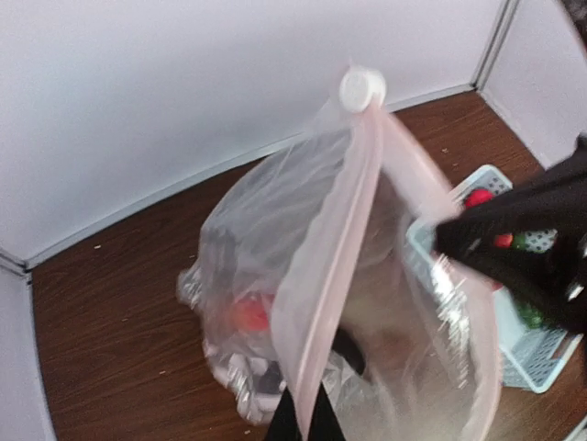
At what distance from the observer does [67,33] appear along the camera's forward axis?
244mm

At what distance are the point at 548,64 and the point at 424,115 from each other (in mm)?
315

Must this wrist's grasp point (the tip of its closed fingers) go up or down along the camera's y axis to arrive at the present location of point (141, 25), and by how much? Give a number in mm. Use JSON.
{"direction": "up", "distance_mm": 305}

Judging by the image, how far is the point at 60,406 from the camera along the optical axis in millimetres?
363

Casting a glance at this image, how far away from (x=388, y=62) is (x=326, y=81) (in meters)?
0.133

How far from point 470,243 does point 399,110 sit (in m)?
0.554

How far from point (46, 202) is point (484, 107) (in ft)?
3.057

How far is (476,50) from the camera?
1.797 feet

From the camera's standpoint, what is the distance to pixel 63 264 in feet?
1.577

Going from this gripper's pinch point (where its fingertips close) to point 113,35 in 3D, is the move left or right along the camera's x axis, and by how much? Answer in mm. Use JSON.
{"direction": "left", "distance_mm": 234}

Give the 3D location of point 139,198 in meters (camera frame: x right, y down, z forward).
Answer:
(-0.308, -0.059, 0.532)

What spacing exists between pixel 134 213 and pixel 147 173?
8.3 cm

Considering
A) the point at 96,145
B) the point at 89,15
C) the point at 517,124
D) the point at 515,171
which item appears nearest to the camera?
the point at 89,15

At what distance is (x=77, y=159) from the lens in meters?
0.395

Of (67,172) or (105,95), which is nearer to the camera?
(105,95)

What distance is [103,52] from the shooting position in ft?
0.956

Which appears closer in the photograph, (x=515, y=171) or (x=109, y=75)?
(x=109, y=75)

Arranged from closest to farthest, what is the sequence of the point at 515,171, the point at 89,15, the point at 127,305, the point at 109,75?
the point at 89,15 < the point at 109,75 < the point at 127,305 < the point at 515,171

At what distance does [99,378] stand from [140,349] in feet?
0.325

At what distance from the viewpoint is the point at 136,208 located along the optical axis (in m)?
0.524

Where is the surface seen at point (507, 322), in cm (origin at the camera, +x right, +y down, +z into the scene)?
(32.3, 14.4, 39.6)

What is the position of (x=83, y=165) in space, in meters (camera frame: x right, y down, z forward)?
(-0.355, -0.104, 0.412)

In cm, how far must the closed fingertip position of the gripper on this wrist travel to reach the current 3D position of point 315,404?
2.1

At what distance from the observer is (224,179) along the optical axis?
53.6cm

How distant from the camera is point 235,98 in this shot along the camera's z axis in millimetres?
453

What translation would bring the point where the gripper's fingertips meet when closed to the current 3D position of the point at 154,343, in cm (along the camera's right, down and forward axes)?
(-22.6, 12.0, 32.2)
